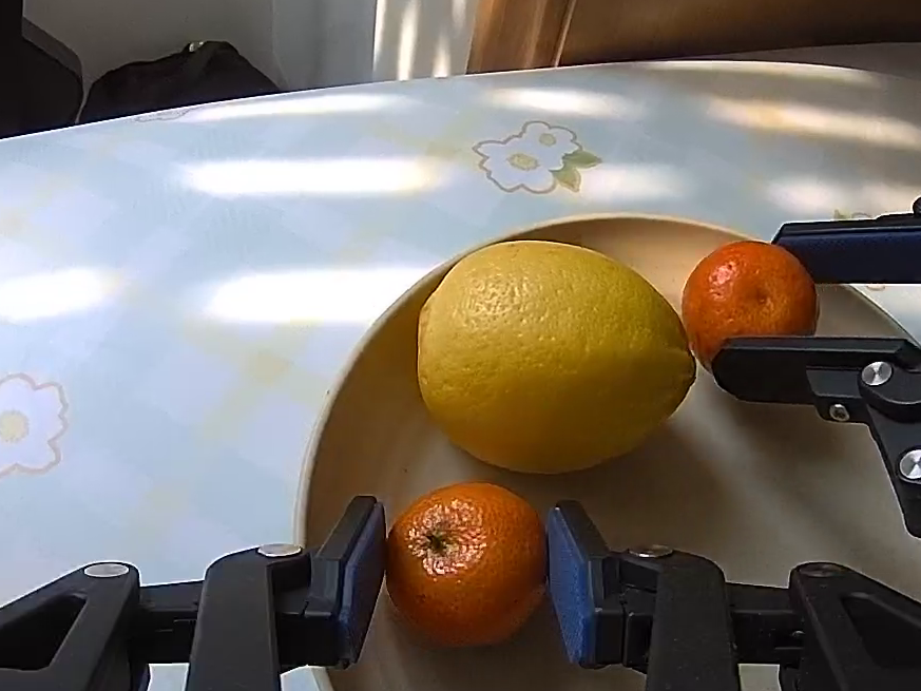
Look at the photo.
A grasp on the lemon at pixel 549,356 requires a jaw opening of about 6.4 cm.
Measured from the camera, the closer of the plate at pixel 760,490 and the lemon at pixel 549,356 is the lemon.
